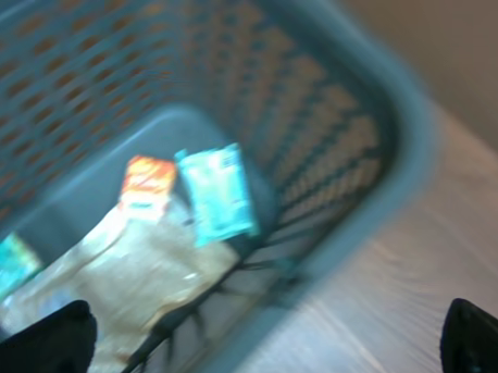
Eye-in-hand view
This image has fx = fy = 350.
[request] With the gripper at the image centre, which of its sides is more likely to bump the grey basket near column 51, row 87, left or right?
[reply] left
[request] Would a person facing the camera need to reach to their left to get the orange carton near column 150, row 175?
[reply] no
